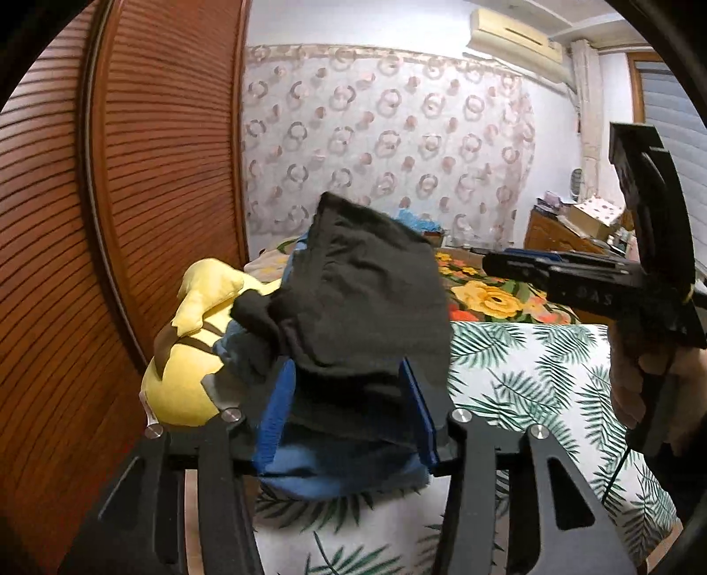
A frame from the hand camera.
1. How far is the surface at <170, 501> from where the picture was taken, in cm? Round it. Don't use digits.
five centimetres
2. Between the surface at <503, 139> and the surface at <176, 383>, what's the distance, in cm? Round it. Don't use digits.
two hundred twenty-seven centimetres
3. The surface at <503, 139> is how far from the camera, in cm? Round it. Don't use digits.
one hundred fifty-four centimetres
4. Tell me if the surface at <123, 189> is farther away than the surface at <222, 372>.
yes
